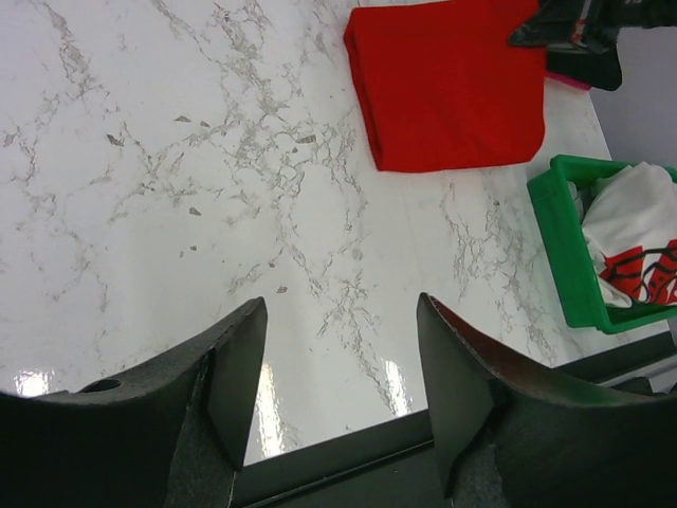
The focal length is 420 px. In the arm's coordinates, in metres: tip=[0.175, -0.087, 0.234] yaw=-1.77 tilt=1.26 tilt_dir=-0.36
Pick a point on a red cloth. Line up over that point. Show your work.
Red cloth: at (450, 97)
Going straight down, the gripper lands at: (213, 361)
Error right in the picture ≈ 0.231 m
Error up in the picture ≈ 0.311 m
Picture right, in the arm's axes = (cos(yaw), sin(yaw)) = (cos(-1.77), sin(-1.77)) = (-0.198, -0.980)
Picture up, in the arm's axes = (-sin(yaw), cos(yaw)) = (0.980, -0.198)
Move = error right × picture right + error up × picture up = 0.231 × (-0.198, -0.980) + 0.311 × (0.980, -0.198) = (0.259, -0.288) m
New position = tip + move = (0.175, -0.087) + (0.259, -0.288) = (0.434, -0.375) m
Distance to move = √(0.259² + (-0.288)²) = 0.387 m
Already lined up (within 0.02 m)? 0.387 ≥ 0.02, so no
